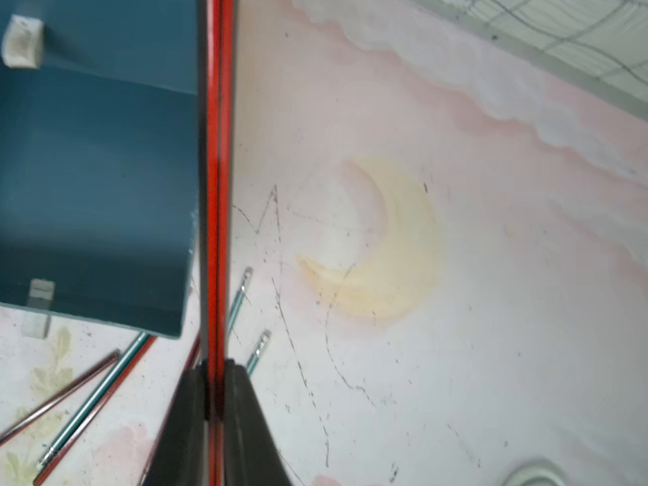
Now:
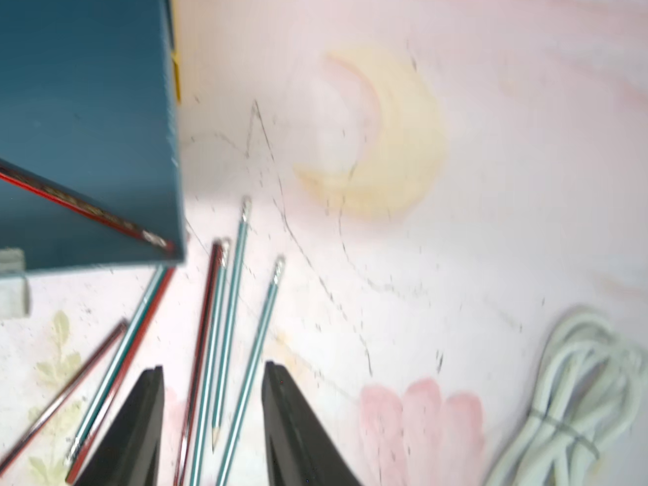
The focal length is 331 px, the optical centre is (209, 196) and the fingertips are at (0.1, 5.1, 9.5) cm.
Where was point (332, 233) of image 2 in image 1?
[319, 323]
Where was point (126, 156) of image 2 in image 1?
[153, 220]
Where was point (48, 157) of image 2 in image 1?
[91, 205]
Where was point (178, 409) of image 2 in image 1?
[145, 446]
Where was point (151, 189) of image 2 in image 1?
[167, 255]
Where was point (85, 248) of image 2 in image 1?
[101, 289]
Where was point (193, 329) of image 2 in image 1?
[176, 376]
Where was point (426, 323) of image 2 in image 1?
[389, 432]
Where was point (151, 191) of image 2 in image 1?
[167, 256]
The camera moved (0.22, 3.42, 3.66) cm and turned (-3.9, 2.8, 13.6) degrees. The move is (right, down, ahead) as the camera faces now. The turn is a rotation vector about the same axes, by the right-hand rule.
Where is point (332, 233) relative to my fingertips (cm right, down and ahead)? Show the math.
Match in image 1: (319, 323)
Lens distortion: small, but non-square pixels can throw off triangulation
Depth by eye ≈ 28.6 cm
Right of the camera ≈ 10.6 cm
Down from the camera ≈ 3.0 cm
From the fingertips = (right, down, depth) - fingertips = (10.6, 3.0, 28.6) - (0.1, 5.1, 9.5) = (10.5, -2.1, 19.1) cm
If I closed now, would that point be between the fingertips? no
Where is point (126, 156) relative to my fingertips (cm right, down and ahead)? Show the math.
Match in image 1: (153, 220)
Lens distortion: small, but non-square pixels can throw off triangulation
Depth by eye ≈ 21.0 cm
Right of the camera ≈ -5.2 cm
Down from the camera ≈ -2.4 cm
From the fingertips = (right, down, depth) - fingertips = (-5.2, -2.4, 21.0) - (0.1, 5.1, 9.5) = (-5.3, -7.5, 11.5) cm
If I closed now, would that point be between the fingertips? no
